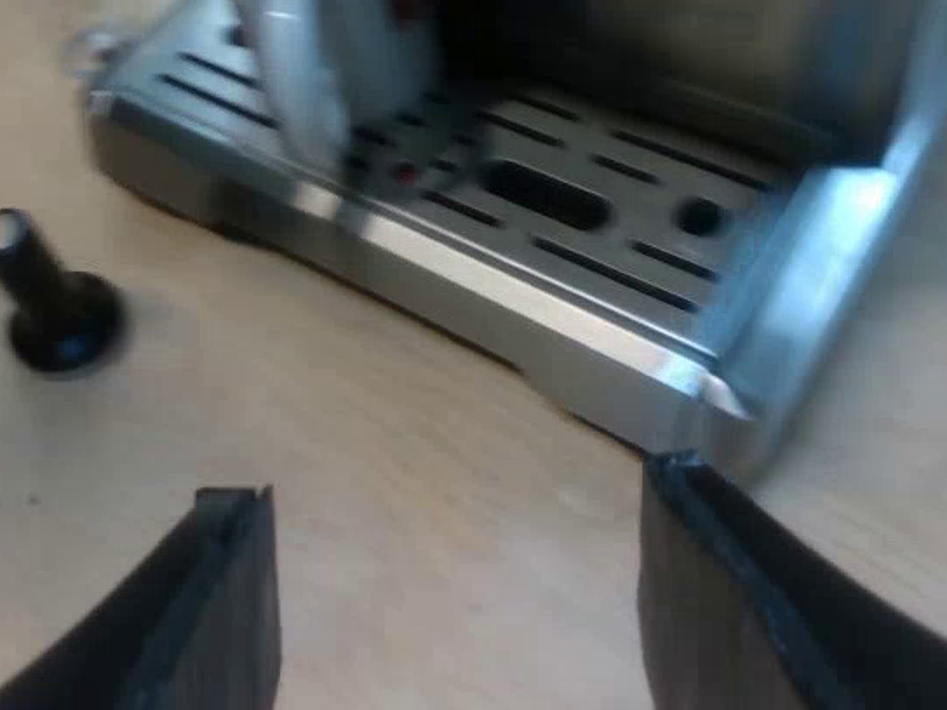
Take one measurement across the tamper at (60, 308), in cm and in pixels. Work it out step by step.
True size ≈ 7.1 cm
Endpoints: (20, 211), (85, 367)
Size in pixels = √((85 - 20)² + (367 - 211)²) = 169 px
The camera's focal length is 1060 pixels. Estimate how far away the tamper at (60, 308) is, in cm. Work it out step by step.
Distance from the camera = focal length · true size / size in pixels = 1060 · 7.1 / 169 = 44.5 cm
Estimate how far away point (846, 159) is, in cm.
40.8
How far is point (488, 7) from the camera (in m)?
0.455
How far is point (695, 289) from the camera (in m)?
0.372
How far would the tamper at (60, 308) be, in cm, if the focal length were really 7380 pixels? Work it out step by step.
Distance from the camera = focal length · true size / size in pixels = 7380 · 7.1 / 169 = 310.0 cm
